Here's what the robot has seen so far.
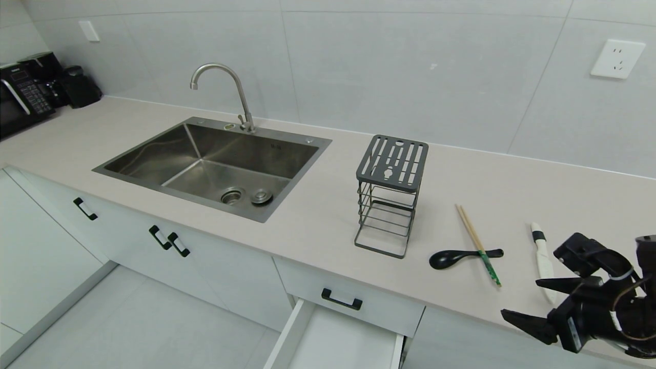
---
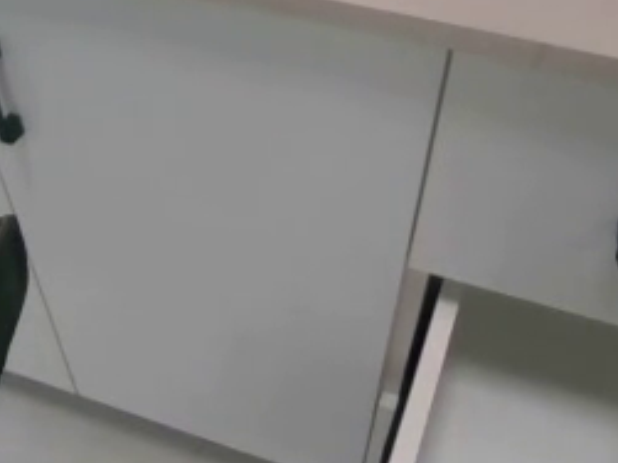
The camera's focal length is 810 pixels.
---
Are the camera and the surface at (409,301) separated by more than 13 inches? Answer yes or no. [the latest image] yes
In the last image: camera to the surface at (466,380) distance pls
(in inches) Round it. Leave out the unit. 32
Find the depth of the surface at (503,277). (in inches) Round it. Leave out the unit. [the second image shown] 25
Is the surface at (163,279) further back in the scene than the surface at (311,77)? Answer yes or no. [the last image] yes
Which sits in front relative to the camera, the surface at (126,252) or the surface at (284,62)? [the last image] surface at (284,62)
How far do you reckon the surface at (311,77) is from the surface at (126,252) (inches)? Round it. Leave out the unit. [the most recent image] 12
